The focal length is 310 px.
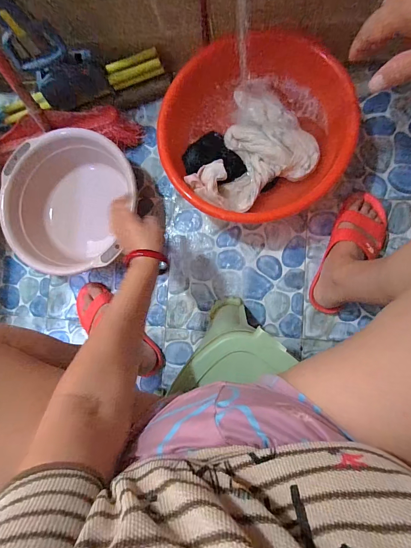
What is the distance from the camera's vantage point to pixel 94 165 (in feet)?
2.54

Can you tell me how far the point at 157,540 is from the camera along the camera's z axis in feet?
0.58

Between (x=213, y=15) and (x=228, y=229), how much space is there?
1.308 ft

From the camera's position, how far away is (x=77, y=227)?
0.80 meters

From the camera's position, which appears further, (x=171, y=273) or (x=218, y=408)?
(x=171, y=273)

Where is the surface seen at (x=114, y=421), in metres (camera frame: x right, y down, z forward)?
(-0.098, 0.159, 0.335)

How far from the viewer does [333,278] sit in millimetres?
560

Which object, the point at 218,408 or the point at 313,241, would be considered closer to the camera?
the point at 218,408

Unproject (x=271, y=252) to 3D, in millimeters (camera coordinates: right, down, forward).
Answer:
(144, -47, 677)

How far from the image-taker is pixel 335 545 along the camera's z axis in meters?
0.18

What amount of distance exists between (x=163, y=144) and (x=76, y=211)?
324 millimetres

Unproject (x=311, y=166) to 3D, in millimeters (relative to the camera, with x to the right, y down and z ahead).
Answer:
(213, -216, 625)

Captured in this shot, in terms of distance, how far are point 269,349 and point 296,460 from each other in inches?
10.26

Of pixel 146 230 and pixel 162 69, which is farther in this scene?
pixel 162 69

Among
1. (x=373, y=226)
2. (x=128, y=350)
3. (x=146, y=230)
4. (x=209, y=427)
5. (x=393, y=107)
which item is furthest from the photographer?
(x=393, y=107)

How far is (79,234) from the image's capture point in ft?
2.64

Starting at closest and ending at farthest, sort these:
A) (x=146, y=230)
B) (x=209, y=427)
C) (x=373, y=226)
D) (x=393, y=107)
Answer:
(x=209, y=427), (x=146, y=230), (x=373, y=226), (x=393, y=107)

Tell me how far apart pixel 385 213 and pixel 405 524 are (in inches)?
23.21

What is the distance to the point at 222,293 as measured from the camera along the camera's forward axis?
2.264 feet

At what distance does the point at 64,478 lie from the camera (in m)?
0.23

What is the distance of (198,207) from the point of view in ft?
1.91

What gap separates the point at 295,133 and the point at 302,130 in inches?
0.62

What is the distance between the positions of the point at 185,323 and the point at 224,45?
580mm
